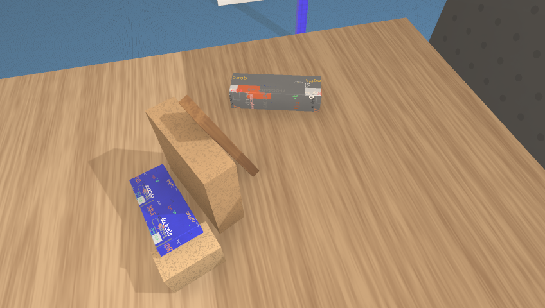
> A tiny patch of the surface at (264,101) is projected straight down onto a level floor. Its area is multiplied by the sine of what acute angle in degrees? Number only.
0
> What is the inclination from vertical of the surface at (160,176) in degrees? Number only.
70
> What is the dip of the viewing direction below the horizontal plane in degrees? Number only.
53
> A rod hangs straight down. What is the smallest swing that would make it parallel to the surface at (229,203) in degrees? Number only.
0
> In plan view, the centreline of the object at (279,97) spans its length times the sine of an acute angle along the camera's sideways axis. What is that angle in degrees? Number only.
86
